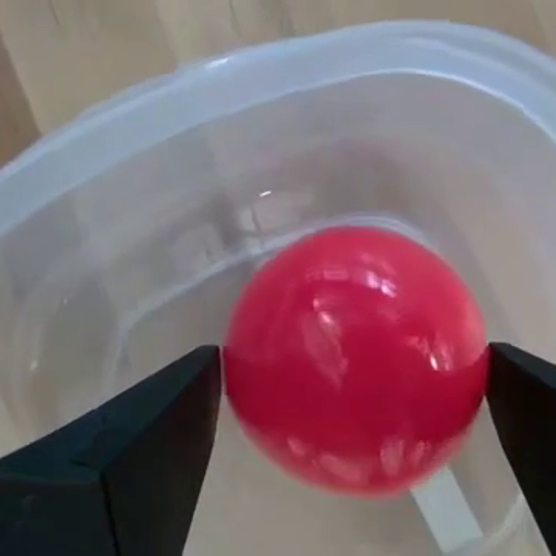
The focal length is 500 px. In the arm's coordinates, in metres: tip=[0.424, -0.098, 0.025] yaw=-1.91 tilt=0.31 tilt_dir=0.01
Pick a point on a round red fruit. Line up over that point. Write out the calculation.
Round red fruit: at (357, 363)
Where the gripper would land: (357, 367)
Gap right in the picture ≈ 0.000 m
Gap up in the picture ≈ 0.005 m
Picture right, in the arm's axes = (cos(yaw), sin(yaw)) = (cos(-1.91), sin(-1.91)) = (-0.333, -0.943)
Picture up, in the arm's axes = (-sin(yaw), cos(yaw)) = (0.943, -0.333)
Move = gap right × picture right + gap up × picture up = 0.000 × (-0.333, -0.943) + 0.005 × (0.943, -0.333) = (0.005, -0.002) m
Target = tip + move = (0.424, -0.098) + (0.005, -0.002) = (0.429, -0.100) m
Distance to move = √(0.005² + (-0.002)²) = 0.005 m
Lined up to begin with (within 0.02 m)? 0.005 < 0.02, so yes
